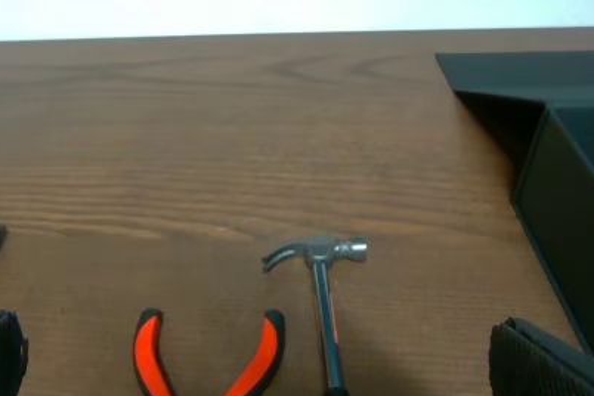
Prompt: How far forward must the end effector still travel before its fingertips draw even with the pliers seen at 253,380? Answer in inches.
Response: That'd be 3.8in.

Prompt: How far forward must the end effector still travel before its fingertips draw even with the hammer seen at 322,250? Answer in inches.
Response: That'd be 7.0in.

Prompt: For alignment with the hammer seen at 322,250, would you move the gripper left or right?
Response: Should be right.

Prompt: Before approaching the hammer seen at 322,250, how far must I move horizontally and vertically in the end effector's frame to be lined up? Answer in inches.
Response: It's 1.6in right and 4.1in down.

